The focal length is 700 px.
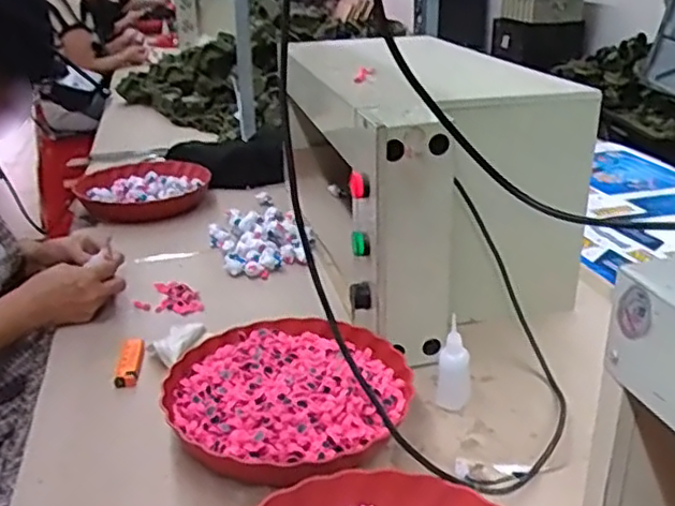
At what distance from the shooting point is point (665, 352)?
0.335 metres

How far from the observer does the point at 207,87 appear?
2.119 meters

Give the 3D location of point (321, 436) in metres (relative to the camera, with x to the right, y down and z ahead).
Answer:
(-0.014, 0.164, 0.618)

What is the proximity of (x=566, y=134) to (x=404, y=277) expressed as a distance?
25.0 cm

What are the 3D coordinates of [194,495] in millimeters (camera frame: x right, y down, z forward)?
(-126, 215, 615)

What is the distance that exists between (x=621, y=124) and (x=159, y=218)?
1432 mm

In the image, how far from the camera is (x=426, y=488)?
0.550 meters

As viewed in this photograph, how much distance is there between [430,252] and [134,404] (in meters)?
0.371

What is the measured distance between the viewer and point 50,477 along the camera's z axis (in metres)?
0.675

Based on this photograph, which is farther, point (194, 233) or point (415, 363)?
point (194, 233)

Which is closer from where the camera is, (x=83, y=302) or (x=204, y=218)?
(x=83, y=302)

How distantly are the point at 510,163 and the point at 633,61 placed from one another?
185.5 centimetres

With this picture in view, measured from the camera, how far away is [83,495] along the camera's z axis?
0.606 m

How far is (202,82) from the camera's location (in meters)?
2.128

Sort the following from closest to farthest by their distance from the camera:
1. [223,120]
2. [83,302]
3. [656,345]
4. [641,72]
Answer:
[656,345], [83,302], [223,120], [641,72]

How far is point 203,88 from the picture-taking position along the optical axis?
2114 mm

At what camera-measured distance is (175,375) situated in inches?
28.62

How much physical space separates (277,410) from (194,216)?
2.461 feet

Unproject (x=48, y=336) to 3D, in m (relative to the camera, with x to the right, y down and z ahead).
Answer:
(-0.376, 0.108, 0.906)

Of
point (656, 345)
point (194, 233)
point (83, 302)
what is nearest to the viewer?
point (656, 345)

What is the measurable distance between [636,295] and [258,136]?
4.357 feet

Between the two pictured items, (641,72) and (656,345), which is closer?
(656,345)

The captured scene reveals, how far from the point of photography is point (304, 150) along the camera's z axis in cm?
134.7
